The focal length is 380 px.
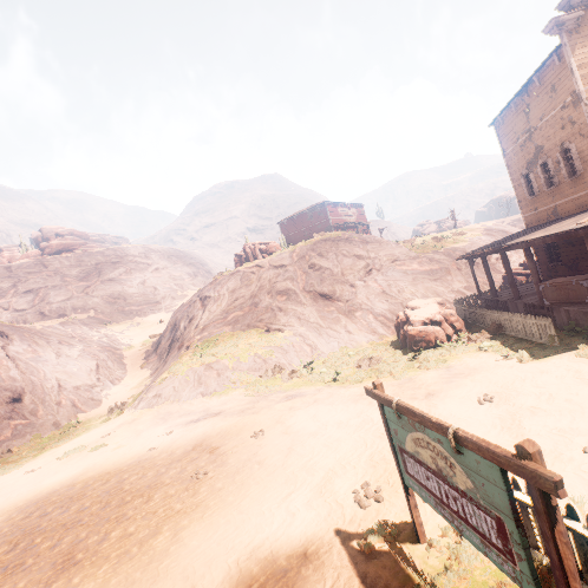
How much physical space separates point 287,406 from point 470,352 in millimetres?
7343

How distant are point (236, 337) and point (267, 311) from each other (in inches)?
119

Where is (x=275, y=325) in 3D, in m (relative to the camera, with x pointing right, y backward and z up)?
(-1.13, -25.01, -1.97)

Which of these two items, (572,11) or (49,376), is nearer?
(572,11)

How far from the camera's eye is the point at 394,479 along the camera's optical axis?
751 centimetres

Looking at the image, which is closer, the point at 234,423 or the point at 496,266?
the point at 234,423

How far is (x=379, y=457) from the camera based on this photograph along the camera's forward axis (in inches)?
340

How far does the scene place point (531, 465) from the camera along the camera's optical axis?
2.72 m

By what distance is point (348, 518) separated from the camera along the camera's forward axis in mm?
6792

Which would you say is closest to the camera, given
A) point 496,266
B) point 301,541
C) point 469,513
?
point 469,513

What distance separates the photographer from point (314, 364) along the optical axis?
2155cm

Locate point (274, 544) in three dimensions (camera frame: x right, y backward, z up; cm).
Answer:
(-30, -673, -420)

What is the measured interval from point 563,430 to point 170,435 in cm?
1355

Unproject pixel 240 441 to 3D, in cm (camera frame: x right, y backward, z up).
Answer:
(-168, -1263, -467)

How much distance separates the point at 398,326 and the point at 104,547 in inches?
584

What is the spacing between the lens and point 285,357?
21.4 metres

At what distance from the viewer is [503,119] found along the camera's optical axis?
821 inches

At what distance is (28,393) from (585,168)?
107 feet

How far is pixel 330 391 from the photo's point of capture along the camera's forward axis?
49.8ft

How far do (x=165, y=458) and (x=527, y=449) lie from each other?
12.6m

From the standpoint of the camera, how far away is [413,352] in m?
17.0

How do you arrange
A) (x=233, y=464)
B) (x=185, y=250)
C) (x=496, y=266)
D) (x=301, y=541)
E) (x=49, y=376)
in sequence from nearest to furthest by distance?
(x=301, y=541) < (x=233, y=464) < (x=49, y=376) < (x=496, y=266) < (x=185, y=250)

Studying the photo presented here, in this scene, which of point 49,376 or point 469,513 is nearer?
point 469,513
